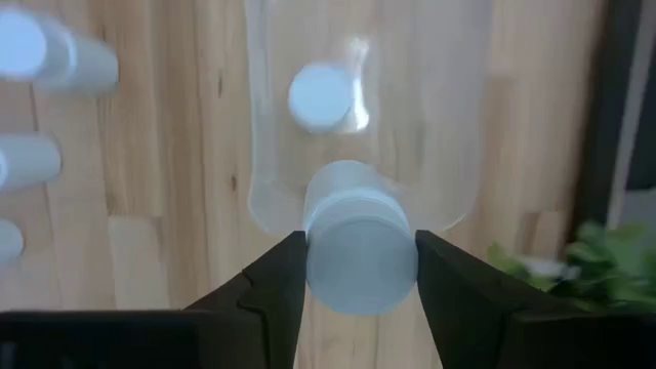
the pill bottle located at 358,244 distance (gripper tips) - 0.8 cm
